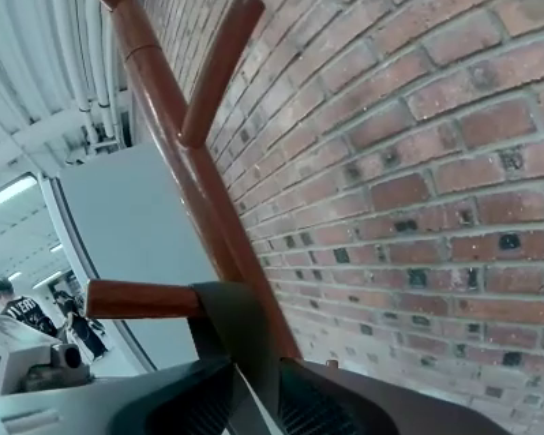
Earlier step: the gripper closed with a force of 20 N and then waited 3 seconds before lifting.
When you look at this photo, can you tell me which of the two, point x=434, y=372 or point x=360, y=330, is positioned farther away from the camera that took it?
Point x=360, y=330.
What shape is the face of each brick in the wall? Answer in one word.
Rectangular
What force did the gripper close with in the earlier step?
The gripper closed with a force of 20 N.
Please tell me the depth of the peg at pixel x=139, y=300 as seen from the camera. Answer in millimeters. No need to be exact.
89mm.
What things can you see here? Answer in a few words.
Brick wall, wooden rack with pegs, dark green strap, pale panel, ceiling pipes, people, gripper
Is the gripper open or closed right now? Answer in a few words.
It looks nearly closed
